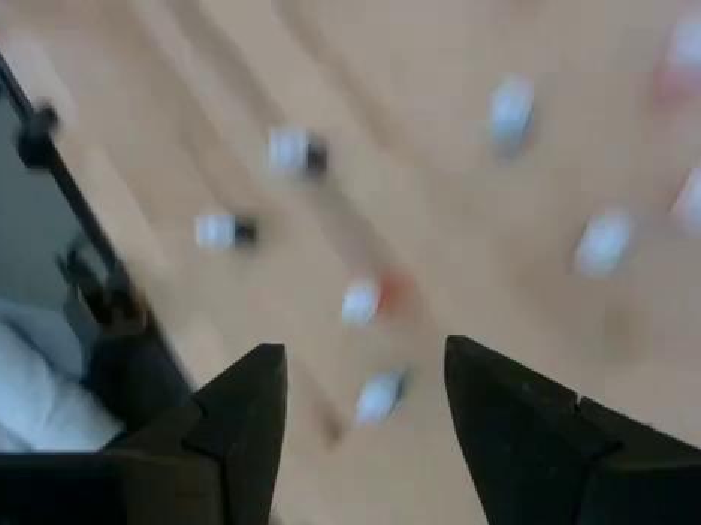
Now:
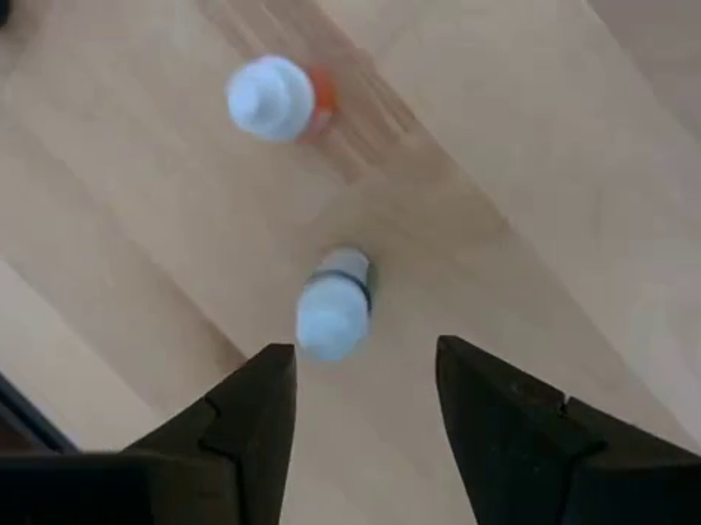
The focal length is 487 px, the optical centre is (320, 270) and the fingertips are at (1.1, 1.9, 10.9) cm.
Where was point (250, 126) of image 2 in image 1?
[347, 319]
